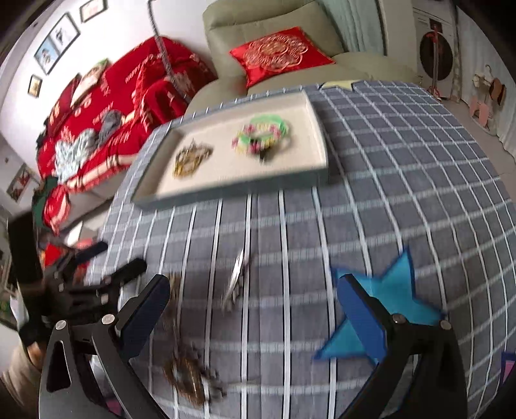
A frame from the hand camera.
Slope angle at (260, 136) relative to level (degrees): 4
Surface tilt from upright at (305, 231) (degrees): 90
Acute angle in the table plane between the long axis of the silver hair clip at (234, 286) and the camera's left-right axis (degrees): 71
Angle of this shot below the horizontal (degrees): 52
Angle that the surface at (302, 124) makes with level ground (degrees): 1
